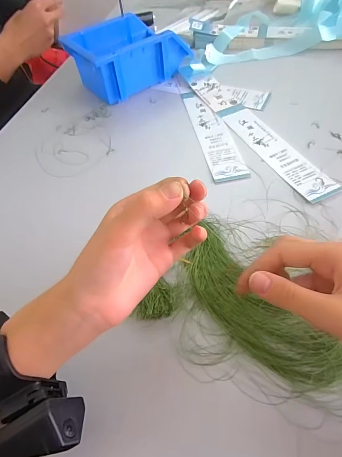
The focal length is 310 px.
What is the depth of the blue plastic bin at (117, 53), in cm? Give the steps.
Endpoints: (82, 83), (182, 39)
Actual span ≈ 18.5 cm
Apparent span = sqrt((182 - 82)^2 + (83 - 39)^2) = 109 px
Depth = focal length * actual span / apparent span = 310 * 18.5 / 109 = 52.6 cm
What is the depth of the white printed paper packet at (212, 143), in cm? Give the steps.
Endpoints: (192, 93), (226, 181)
Actual span ≈ 13.8 cm
Apparent span = sqrt((226 - 192)^2 + (181 - 93)^2) = 94 px
Depth = focal length * actual span / apparent span = 310 * 13.8 / 94 = 45.5 cm
